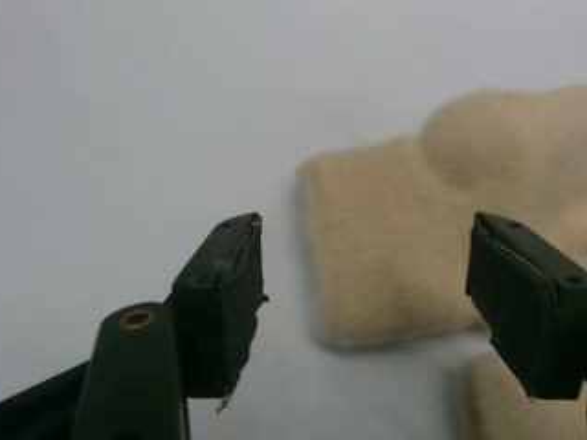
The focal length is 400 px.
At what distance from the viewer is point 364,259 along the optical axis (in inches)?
5.35

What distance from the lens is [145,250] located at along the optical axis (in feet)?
0.540

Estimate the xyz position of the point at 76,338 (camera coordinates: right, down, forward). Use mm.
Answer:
(-77, 42, 149)

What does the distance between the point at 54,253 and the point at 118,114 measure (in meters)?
0.076

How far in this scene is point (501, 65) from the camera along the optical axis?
0.673ft

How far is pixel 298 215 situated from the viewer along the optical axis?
0.545 feet

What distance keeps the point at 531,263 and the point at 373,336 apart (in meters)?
0.067

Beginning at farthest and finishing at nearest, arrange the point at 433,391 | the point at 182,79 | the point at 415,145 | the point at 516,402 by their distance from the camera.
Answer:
the point at 182,79 > the point at 415,145 > the point at 433,391 > the point at 516,402

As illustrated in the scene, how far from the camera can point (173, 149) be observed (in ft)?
0.624

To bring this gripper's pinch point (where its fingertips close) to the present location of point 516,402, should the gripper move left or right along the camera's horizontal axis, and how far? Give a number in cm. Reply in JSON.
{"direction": "right", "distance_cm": 3.5}

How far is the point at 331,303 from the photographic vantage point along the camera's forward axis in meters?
0.132

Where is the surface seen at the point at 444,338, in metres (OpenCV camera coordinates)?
(0.053, 0.042, 0.136)

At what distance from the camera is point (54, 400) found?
0.213 ft

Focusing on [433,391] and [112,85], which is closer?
[433,391]

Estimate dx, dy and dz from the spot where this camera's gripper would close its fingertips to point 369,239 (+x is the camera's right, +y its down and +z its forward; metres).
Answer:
(0.007, -0.002, 0.028)

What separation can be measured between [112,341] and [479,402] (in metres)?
0.088

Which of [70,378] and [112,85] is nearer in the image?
[70,378]

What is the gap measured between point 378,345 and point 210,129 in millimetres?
126

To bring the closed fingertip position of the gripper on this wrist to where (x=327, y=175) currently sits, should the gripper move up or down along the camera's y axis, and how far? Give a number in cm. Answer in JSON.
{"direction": "up", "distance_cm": 2.6}

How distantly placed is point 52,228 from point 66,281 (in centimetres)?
2.7

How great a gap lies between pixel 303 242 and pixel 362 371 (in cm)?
5.3

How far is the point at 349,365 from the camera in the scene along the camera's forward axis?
13.5 cm

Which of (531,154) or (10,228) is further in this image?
(10,228)

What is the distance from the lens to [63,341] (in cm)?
14.9

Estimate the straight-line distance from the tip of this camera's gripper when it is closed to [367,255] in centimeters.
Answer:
2.6

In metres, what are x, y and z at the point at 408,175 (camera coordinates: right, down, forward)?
(0.043, -0.017, 0.146)

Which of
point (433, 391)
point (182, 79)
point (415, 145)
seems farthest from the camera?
point (182, 79)
